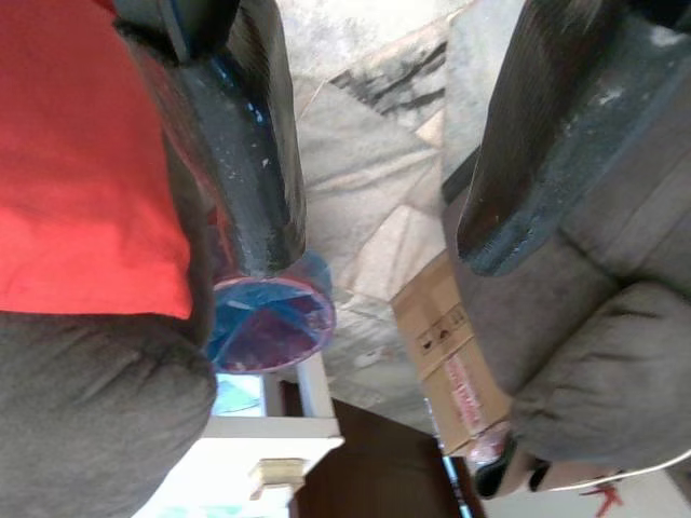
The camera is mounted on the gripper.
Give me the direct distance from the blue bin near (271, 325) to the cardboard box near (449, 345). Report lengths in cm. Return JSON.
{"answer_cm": 41.3}
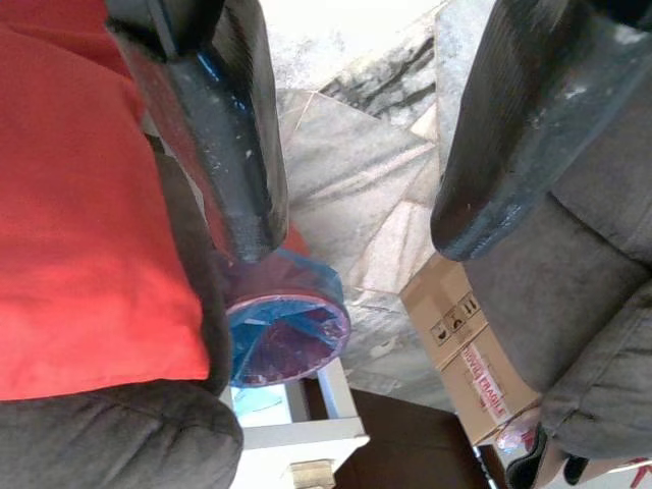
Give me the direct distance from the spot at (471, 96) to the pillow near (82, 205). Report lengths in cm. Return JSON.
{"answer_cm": 24.4}
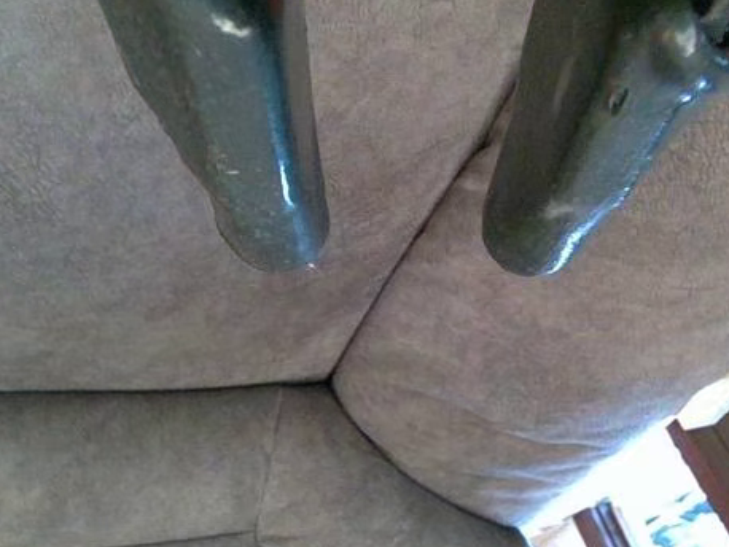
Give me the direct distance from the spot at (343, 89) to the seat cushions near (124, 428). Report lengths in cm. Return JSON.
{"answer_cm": 33.5}
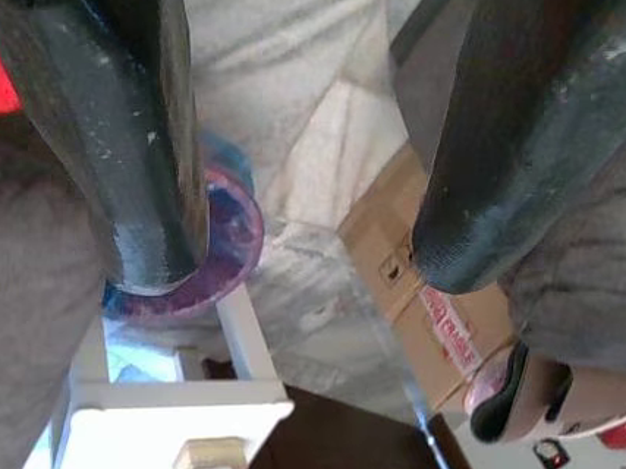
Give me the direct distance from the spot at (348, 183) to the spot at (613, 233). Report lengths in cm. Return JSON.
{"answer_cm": 62.8}
